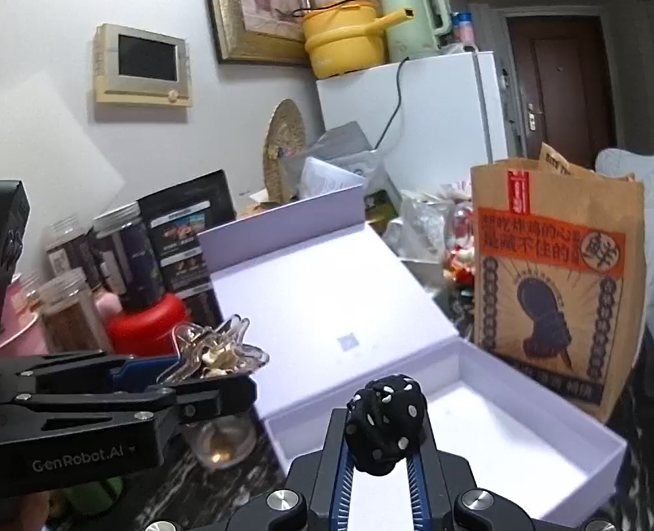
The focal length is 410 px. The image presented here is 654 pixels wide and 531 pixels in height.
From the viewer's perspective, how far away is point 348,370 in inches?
15.14

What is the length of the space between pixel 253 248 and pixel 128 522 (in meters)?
0.35

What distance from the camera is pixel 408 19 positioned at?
866mm

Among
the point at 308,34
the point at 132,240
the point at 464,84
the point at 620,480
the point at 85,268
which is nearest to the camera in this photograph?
the point at 620,480

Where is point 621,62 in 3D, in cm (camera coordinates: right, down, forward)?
(234.4, -182.1, 241.9)

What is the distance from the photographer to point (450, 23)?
963mm

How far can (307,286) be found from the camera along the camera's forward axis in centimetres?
47.0

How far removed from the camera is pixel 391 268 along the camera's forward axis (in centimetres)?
48.6

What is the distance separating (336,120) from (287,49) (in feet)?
0.85

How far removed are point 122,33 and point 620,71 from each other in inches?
142.64

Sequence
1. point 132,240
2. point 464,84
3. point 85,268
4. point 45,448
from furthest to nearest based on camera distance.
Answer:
1. point 464,84
2. point 85,268
3. point 132,240
4. point 45,448

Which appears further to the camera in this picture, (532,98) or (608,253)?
(532,98)

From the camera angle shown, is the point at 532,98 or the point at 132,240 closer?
the point at 132,240

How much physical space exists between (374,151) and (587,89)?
348.2 centimetres

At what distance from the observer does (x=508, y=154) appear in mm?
987

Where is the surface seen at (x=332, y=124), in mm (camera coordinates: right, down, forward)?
(9, -414, 1136)

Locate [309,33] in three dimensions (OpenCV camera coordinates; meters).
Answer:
(-0.071, -0.678, 1.048)

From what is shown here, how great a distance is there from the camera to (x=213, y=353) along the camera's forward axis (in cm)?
19.1

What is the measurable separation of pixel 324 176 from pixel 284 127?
0.665ft

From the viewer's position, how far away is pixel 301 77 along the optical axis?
1204 mm

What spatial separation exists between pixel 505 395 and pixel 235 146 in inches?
31.69

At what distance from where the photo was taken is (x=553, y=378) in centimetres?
32.3
